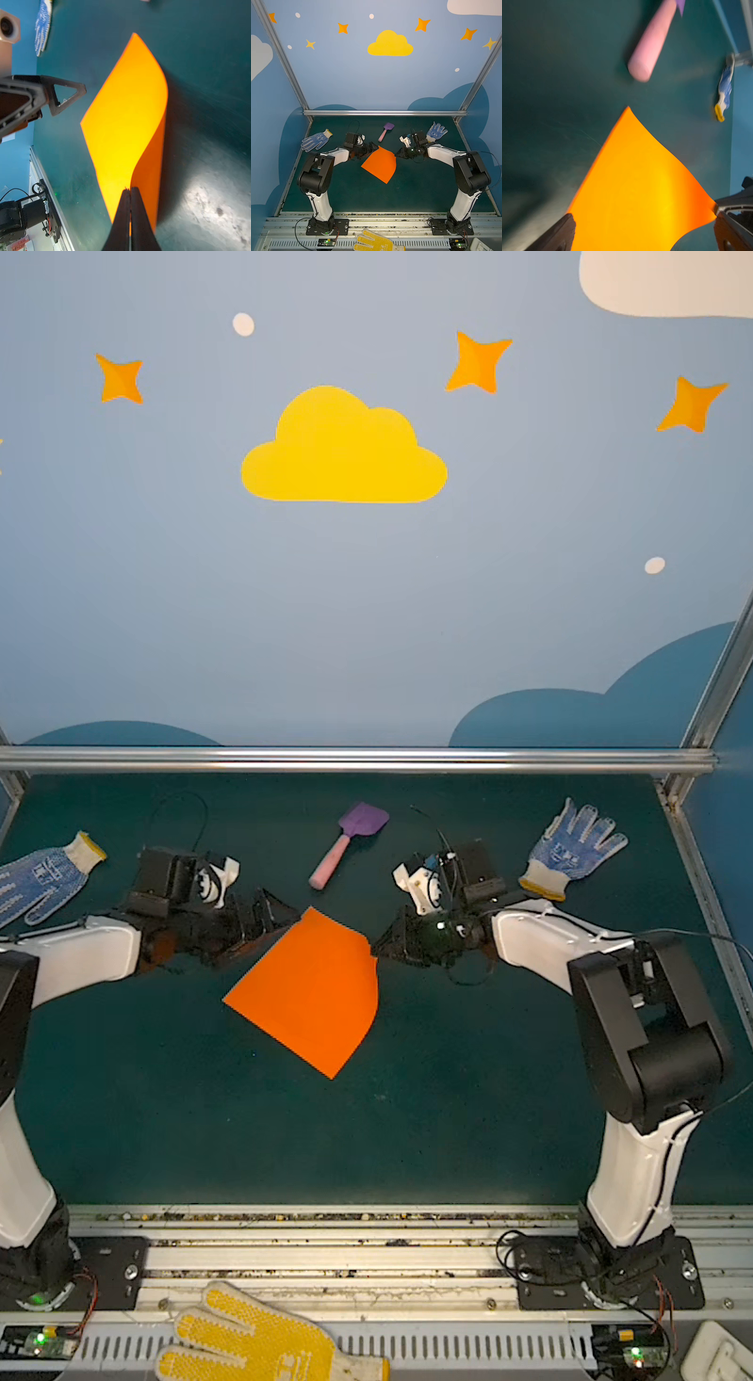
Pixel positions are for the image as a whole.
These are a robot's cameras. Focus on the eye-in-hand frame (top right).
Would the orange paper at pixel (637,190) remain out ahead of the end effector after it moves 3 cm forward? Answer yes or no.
Yes.
